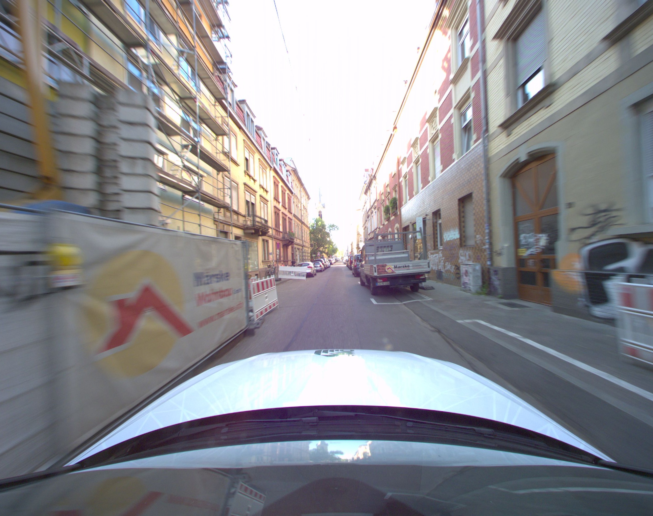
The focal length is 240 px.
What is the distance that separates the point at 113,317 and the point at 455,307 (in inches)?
275

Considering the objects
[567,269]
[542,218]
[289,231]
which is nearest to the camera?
[567,269]

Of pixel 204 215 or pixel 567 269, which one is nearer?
pixel 567 269

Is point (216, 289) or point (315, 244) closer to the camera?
point (216, 289)

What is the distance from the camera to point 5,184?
12.2 feet

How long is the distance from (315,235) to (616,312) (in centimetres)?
6336

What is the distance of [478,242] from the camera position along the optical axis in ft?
29.2

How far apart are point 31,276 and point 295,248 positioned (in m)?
37.1

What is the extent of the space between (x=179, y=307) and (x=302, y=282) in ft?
44.6

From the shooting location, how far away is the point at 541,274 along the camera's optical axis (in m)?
6.47

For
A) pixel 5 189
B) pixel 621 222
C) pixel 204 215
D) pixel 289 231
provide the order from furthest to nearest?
pixel 289 231 > pixel 204 215 > pixel 621 222 > pixel 5 189

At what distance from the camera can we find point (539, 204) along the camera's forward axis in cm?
763

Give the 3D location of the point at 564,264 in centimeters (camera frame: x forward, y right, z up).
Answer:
(547, 523, -17)

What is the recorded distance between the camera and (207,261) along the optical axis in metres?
3.78

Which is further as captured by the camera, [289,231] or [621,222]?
[289,231]

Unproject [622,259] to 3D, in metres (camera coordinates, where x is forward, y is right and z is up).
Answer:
(4.35, 5.18, -0.05)

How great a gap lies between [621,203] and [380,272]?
5.88 m

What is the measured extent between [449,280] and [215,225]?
12.5m

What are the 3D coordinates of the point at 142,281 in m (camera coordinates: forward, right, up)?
(2.56, -1.97, -0.26)

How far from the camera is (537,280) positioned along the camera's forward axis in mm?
6575

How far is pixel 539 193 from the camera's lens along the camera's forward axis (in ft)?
21.3

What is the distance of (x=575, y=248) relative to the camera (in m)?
5.22

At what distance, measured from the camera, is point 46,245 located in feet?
5.83
